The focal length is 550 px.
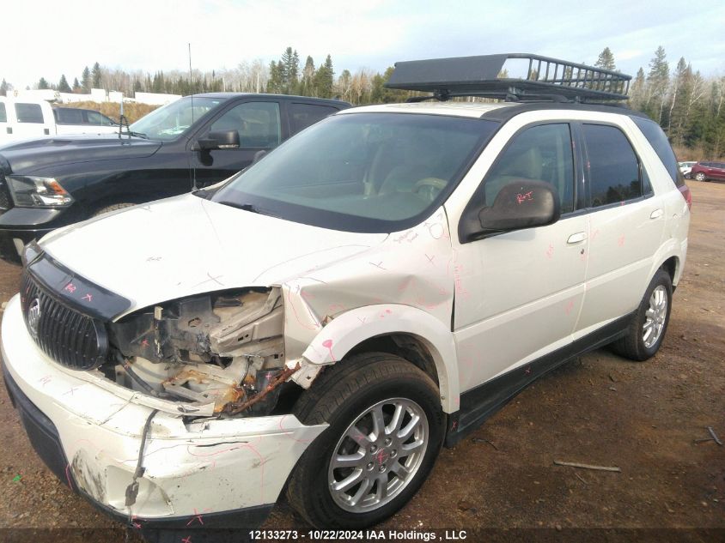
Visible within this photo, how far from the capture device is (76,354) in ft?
6.78

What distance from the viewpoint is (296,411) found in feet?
6.75

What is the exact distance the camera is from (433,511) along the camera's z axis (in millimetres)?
2572

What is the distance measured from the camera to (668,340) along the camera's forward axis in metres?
5.00

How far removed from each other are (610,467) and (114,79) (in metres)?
12.2

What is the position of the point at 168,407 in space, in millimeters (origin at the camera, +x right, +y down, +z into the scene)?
(-666, 470, 1884)

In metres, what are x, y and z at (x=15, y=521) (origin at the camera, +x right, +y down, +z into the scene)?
(-1.49, 1.07, 2.35)

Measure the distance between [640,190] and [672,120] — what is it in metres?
73.0

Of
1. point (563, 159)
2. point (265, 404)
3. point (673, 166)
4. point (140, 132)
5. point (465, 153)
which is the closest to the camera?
point (265, 404)

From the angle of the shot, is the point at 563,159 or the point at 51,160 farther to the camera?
the point at 51,160

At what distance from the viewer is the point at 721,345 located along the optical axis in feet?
16.1

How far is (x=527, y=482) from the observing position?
2821mm

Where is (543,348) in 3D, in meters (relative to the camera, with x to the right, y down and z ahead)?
(1.05, 0.45, 3.19)

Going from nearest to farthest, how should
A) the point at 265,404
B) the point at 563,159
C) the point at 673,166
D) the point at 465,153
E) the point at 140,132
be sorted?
the point at 265,404 < the point at 465,153 < the point at 563,159 < the point at 673,166 < the point at 140,132

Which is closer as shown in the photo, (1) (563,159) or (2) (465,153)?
(2) (465,153)

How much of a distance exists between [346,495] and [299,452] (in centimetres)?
47

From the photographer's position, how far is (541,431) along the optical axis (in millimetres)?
3313

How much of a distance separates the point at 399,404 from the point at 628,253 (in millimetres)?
2185

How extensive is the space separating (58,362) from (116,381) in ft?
0.87

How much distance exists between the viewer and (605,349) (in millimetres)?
4631

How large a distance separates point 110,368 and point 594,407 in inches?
119

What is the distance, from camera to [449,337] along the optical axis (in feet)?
8.15
